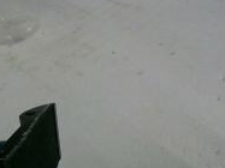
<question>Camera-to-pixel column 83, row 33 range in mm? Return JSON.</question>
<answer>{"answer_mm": 226}</answer>
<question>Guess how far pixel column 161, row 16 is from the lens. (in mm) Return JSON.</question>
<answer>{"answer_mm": 237}</answer>
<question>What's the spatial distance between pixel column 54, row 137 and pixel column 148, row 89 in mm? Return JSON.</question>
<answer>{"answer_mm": 89}</answer>
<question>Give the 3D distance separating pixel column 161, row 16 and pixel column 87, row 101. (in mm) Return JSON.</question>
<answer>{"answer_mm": 117}</answer>
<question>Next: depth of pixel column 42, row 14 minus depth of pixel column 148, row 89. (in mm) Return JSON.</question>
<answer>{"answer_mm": 87}</answer>
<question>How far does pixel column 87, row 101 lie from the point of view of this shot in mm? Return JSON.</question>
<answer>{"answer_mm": 165}</answer>
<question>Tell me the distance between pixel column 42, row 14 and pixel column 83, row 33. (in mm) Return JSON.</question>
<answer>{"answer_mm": 55}</answer>
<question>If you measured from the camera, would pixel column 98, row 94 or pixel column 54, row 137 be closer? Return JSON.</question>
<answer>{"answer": "pixel column 54, row 137"}</answer>
